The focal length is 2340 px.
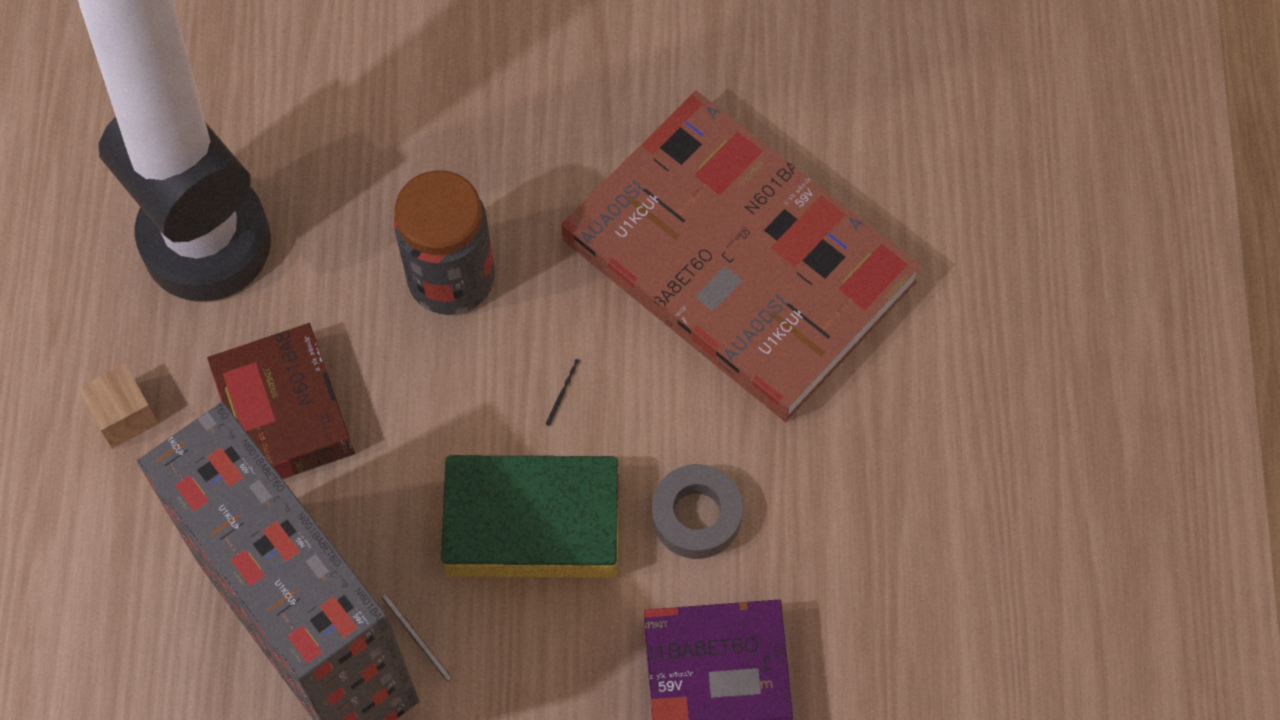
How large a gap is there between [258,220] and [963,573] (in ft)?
1.768

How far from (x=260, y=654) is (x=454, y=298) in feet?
0.894

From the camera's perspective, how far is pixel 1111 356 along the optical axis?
1.614 metres

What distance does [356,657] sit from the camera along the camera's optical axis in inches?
53.69

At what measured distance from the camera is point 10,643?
1.542 metres

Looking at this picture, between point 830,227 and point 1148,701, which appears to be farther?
point 830,227

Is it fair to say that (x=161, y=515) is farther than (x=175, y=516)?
Yes

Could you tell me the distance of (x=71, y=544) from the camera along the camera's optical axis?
156.8cm

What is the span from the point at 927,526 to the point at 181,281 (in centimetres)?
53.4

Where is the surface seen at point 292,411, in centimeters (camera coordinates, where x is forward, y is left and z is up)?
(157.1, 23.3, -3.5)

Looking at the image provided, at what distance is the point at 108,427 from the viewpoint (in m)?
1.564

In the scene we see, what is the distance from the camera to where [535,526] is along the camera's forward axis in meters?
1.535

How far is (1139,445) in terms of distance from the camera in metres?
1.589

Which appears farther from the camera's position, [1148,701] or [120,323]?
[120,323]

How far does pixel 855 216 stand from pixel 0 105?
62.3 cm

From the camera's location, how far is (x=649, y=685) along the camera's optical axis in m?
1.515

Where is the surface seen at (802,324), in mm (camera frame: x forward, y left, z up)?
(1595, -111, 24)
